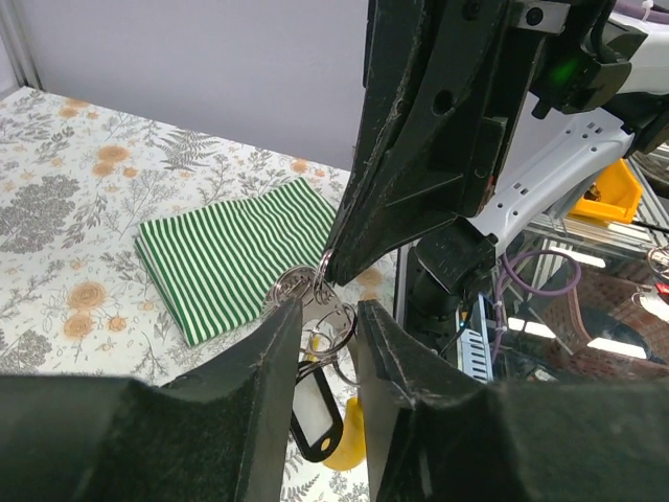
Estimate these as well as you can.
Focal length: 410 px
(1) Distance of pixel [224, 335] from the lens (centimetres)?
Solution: Approximately 47.6 cm
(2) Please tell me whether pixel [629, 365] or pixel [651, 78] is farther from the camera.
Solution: Pixel [629, 365]
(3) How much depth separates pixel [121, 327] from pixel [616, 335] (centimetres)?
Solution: Approximately 15.2 cm
